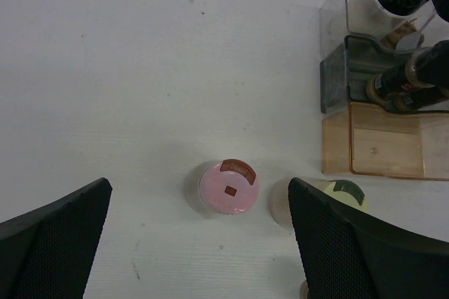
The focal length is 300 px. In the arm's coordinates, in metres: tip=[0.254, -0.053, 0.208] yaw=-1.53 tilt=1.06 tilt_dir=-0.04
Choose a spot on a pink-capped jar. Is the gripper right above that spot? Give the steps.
Pink-capped jar: at (219, 186)
Going straight down, the gripper lands at: (175, 205)
Error right in the image ~ 0.031 m
Error up in the image ~ 0.014 m
Image right, in the arm's axes = (cos(yaw), sin(yaw)) = (cos(-1.53), sin(-1.53)) = (0.041, -0.999)
Image up, in the arm's axes = (-sin(yaw), cos(yaw)) = (0.999, 0.041)
Move = error right * image right + error up * image up = 0.031 * (0.041, -0.999) + 0.014 * (0.999, 0.041) = (0.015, -0.030) m
New position = tip + move = (0.254, -0.053) + (0.015, -0.030) = (0.269, -0.083) m
Length of the move = sqrt(0.015**2 + (-0.030)**2) = 0.034 m
Lined up (within 0.02 m)? 0.034 >= 0.02, so no
